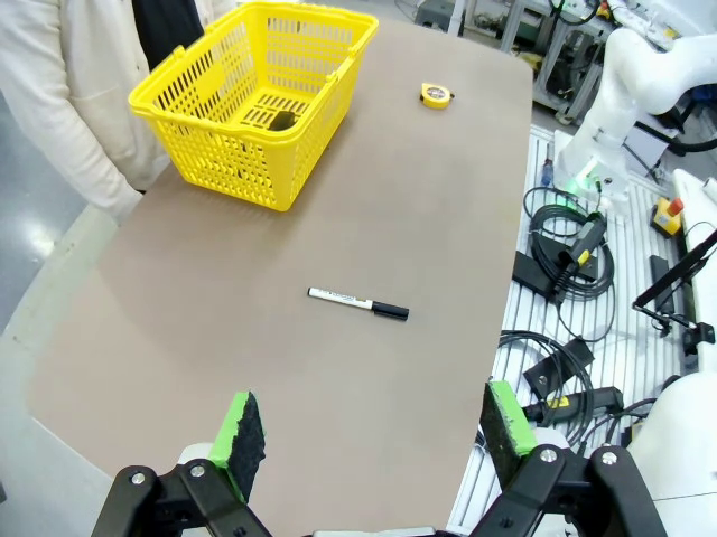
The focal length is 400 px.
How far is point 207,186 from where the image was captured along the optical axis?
1.912 ft

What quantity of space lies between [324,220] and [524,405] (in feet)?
1.489

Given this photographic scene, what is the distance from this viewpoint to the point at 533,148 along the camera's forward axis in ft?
3.161

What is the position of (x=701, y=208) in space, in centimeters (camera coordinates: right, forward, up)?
(95.4, 84.5, 22.3)

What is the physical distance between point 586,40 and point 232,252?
292.2 cm

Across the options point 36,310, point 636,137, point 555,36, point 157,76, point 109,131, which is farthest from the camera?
point 555,36

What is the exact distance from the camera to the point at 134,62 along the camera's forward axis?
1.672 ft

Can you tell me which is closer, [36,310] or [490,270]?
[490,270]

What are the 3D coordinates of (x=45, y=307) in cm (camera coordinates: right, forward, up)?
(-141.1, 139.3, -8.7)

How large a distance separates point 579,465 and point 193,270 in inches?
21.42

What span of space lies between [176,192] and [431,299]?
17.18 inches

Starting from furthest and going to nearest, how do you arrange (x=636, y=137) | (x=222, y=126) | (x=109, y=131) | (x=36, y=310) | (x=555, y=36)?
(x=555, y=36), (x=636, y=137), (x=36, y=310), (x=109, y=131), (x=222, y=126)

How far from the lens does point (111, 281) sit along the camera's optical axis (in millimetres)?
518

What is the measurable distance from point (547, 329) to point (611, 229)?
14.13 inches

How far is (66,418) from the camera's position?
1.381 feet

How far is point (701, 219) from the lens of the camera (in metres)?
0.818

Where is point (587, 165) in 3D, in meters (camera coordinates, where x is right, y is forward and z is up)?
(0.538, 0.846, 0.296)

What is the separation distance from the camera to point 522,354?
2.258ft

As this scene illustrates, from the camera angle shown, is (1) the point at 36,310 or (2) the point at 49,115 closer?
(2) the point at 49,115

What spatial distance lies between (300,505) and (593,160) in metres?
0.928

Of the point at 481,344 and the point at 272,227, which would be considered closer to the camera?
the point at 481,344

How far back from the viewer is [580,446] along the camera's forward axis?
56.8cm

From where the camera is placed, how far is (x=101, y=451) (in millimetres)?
411
